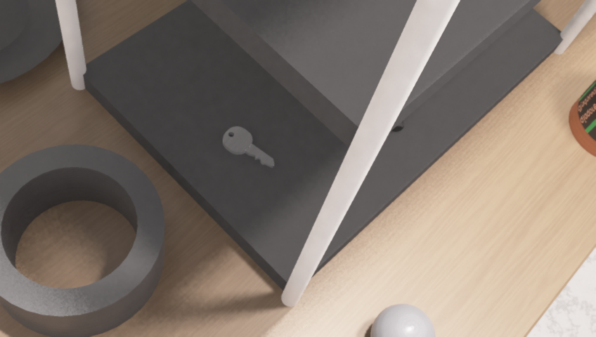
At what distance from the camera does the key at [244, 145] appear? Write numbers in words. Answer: five hundred one millimetres
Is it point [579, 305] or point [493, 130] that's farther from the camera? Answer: point [579, 305]
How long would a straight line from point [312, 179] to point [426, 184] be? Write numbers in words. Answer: eighty-nine millimetres
